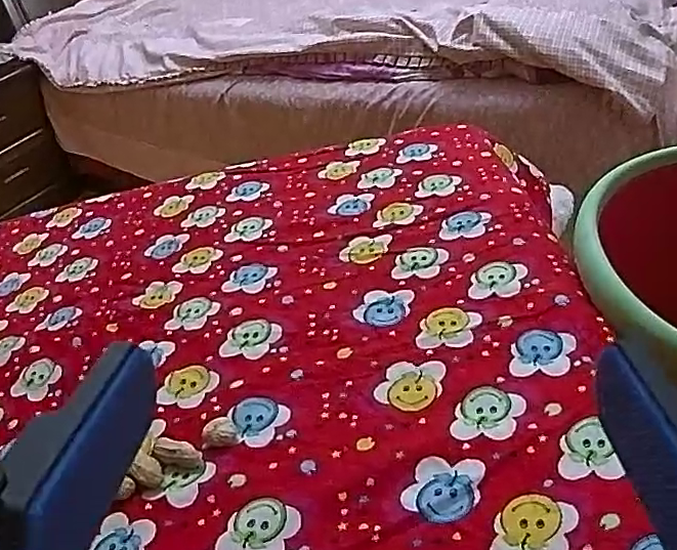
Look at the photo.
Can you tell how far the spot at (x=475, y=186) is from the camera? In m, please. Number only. 0.500
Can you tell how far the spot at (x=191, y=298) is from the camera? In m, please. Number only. 0.454
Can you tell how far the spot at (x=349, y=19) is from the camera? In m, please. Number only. 1.186
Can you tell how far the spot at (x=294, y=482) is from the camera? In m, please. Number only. 0.300
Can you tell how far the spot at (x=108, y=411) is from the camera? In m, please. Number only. 0.101
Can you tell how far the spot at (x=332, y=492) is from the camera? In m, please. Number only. 0.291
